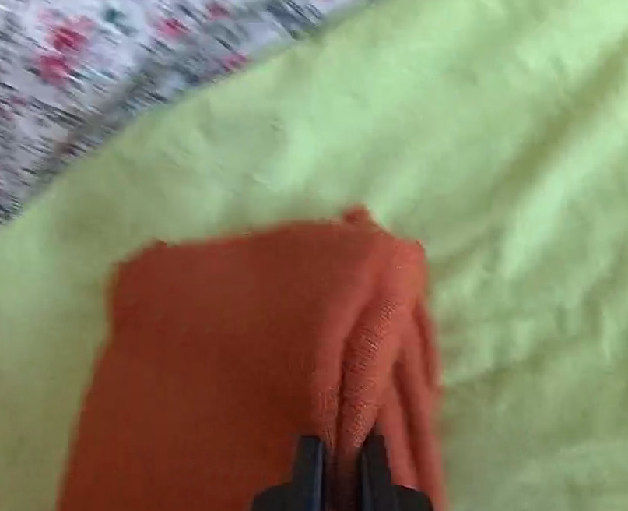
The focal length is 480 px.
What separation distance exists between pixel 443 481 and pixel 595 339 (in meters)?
0.069

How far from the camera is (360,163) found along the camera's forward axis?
232mm

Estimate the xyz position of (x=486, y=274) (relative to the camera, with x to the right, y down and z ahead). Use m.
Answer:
(0.064, 0.006, 0.173)

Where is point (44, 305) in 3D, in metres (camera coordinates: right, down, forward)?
(-0.259, 0.040, 0.410)

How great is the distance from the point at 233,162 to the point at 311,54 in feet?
0.252

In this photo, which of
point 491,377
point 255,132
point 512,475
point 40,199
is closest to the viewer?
point 512,475

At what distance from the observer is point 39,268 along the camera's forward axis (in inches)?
16.64

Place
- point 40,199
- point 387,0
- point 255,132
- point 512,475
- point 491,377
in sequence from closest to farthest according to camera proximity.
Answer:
point 512,475
point 491,377
point 387,0
point 255,132
point 40,199

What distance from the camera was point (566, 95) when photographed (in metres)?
0.178

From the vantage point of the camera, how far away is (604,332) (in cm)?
13.4

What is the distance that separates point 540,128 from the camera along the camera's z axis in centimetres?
18.1

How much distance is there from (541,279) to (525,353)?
0.093ft

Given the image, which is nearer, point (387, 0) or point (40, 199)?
point (387, 0)

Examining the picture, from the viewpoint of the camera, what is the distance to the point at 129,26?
246mm

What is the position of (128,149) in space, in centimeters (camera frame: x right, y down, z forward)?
(-13.2, -7.8, 32.1)

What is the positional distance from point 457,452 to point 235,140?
0.202 m

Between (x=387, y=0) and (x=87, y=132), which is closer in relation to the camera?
(x=387, y=0)

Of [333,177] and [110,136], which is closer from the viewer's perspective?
[333,177]

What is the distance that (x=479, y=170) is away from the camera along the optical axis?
19.2 centimetres

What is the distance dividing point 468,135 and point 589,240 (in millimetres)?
74

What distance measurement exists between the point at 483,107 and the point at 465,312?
0.094 meters

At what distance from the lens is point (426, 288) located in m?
0.186

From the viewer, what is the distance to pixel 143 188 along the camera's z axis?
12.56 inches
